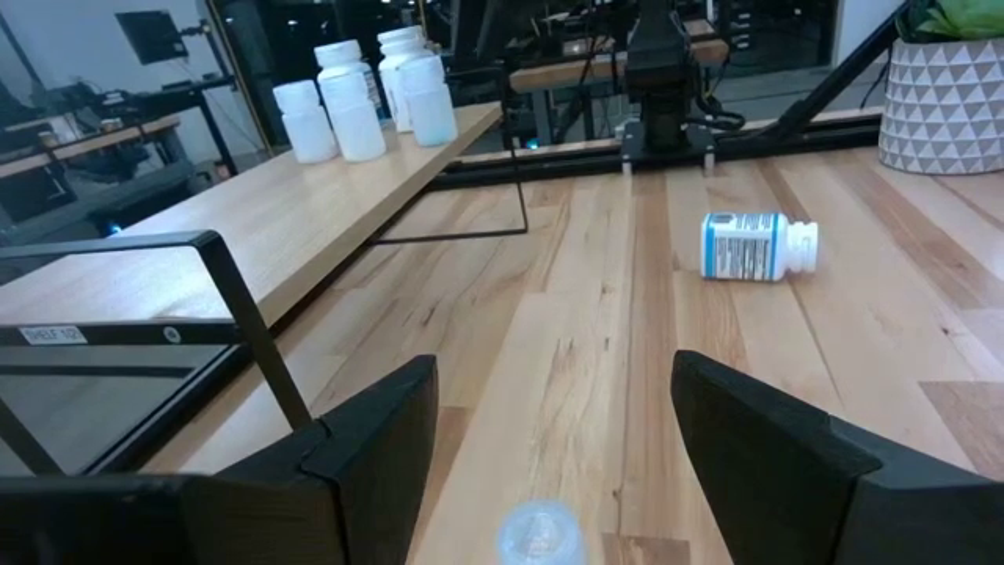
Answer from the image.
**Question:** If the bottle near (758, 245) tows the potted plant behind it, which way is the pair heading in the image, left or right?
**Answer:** left

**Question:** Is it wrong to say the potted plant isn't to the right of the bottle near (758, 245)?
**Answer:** yes

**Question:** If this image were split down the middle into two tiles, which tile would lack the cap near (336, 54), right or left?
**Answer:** right

